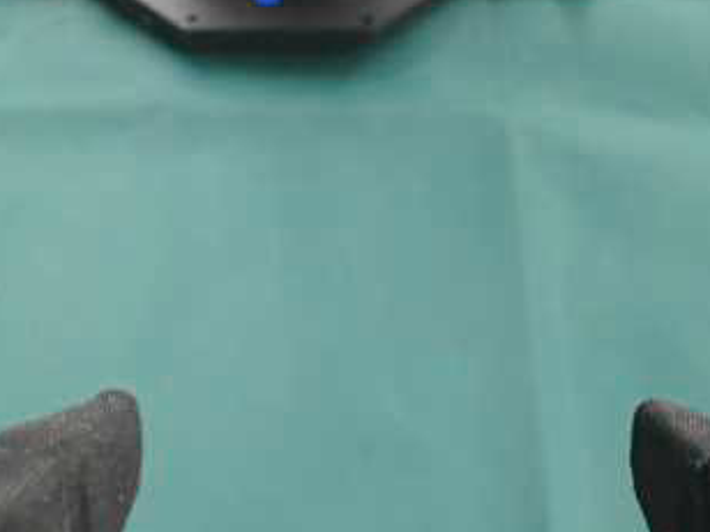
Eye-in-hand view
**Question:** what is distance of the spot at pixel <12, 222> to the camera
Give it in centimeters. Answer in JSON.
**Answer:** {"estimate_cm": 60.2}

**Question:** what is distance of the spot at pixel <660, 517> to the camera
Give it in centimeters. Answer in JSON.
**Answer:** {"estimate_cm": 15.5}

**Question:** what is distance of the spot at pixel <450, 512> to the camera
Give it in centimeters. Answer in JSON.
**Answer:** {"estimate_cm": 51.2}

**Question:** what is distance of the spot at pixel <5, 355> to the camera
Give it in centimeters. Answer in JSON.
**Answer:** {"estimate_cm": 55.5}

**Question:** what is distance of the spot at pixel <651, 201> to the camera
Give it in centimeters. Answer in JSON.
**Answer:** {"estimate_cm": 62.1}

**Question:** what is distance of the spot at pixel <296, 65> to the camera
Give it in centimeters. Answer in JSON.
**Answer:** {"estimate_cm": 66.9}

